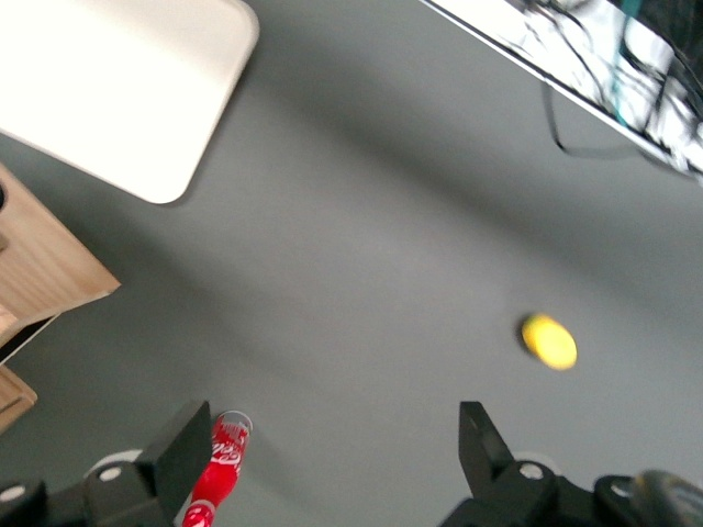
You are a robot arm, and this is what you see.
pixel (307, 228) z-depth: 56.9 cm
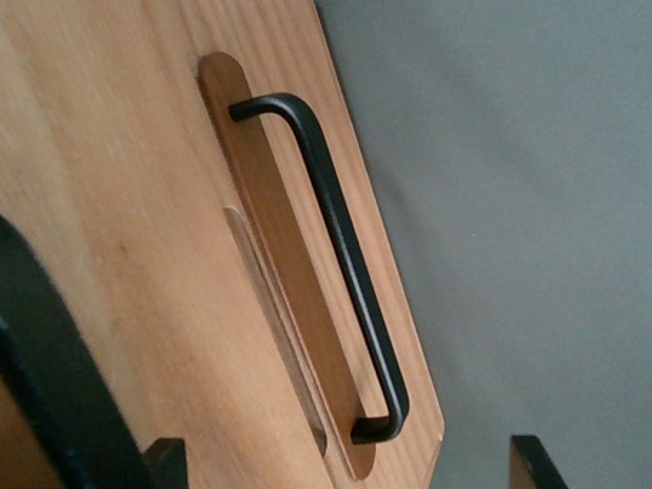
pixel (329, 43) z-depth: 34.0 cm
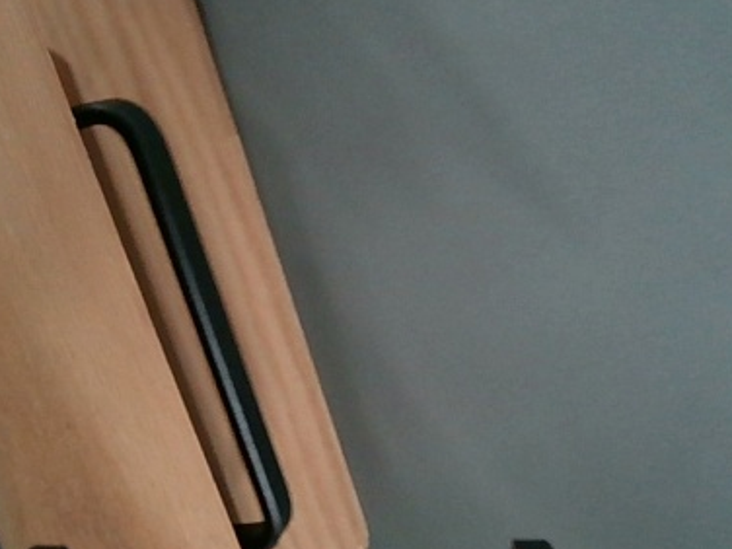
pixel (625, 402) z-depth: 35.6 cm
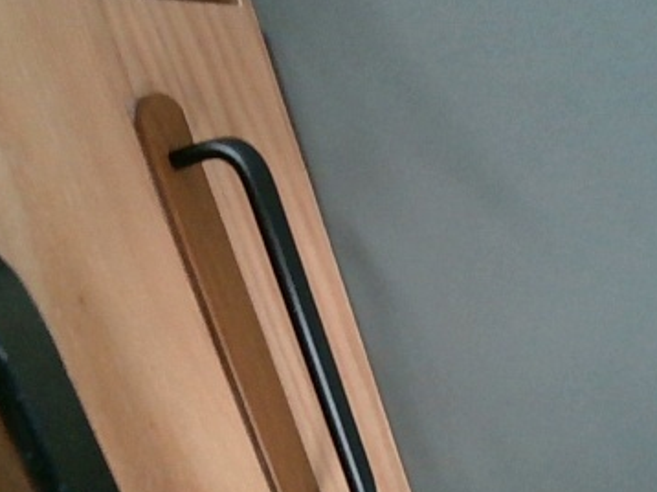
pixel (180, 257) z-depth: 23.8 cm
